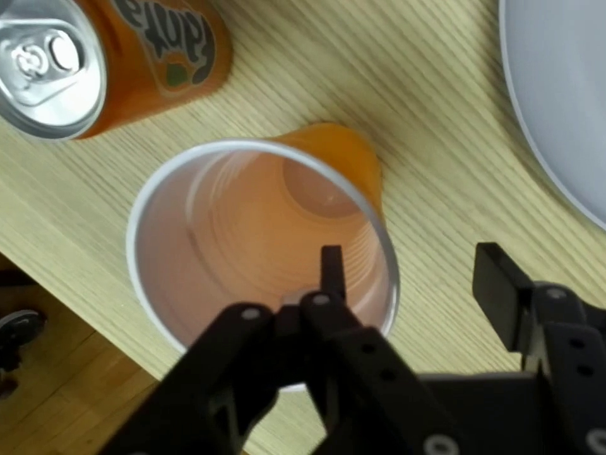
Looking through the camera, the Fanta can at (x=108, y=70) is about 6.0 in away.
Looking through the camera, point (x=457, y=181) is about 9.4 in away.
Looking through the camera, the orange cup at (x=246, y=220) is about 8.4 in away.
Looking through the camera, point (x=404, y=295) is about 10.8 in away.
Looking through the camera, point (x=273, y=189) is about 9.6 in away.
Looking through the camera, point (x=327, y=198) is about 10.2 in away.
